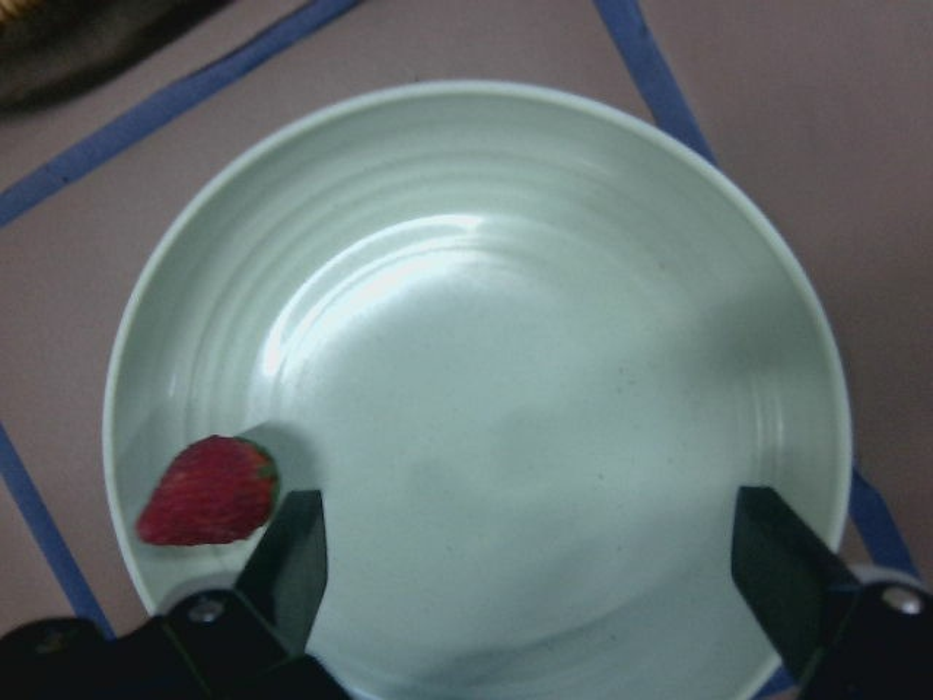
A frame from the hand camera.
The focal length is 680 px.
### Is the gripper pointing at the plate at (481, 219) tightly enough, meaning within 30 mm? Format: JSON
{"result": false}

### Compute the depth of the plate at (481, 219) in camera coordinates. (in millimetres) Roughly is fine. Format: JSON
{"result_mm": 190}

